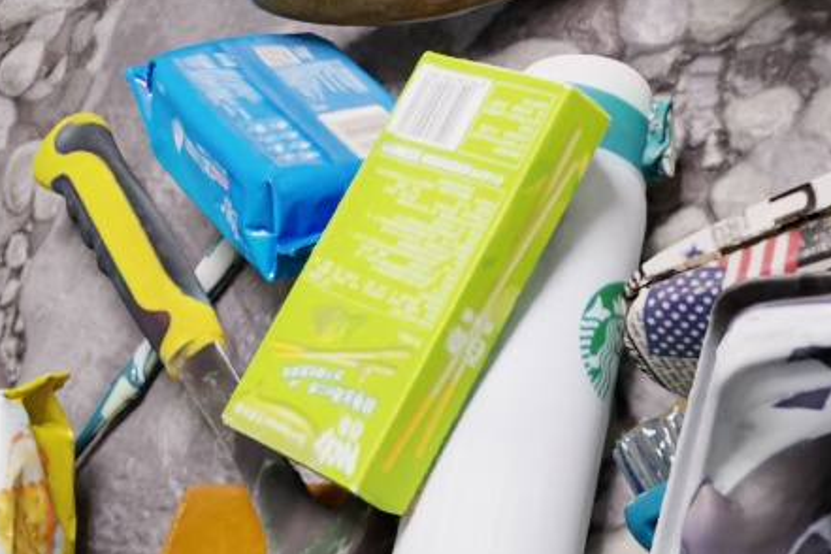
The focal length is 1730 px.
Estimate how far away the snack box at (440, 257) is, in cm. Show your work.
Opposite edges: (536, 73), (312, 475)
Real size ~ 16.2 cm
Apparent size = sqrt((536 - 312)**2 + (475 - 73)**2) = 460 px
Depth = focal length * real size / apparent size = 1730 * 16.2 / 460 = 60.9 cm
